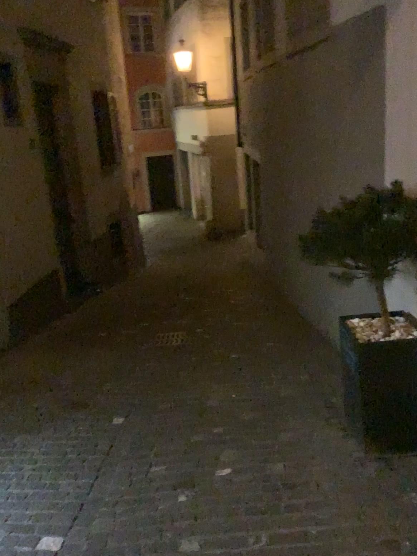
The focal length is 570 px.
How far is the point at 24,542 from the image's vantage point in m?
2.71

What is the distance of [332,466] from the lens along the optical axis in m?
3.15

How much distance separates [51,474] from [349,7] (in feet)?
12.1

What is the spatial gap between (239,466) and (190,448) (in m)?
0.42

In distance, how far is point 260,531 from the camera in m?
2.63

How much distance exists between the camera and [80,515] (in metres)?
2.91

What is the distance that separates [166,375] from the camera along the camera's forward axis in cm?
499

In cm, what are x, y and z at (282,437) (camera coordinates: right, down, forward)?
(46, 100, 360)

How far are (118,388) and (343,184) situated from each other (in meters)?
2.45

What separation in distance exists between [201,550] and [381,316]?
159cm

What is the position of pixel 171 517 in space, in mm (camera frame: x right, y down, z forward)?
(-179, 1179, 2814)

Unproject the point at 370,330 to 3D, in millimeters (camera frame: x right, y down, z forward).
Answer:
(909, 291, 3189)

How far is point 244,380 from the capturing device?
474cm

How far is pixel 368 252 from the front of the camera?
2.89 metres

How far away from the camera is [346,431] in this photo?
11.7ft

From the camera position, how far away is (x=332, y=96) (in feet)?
15.0
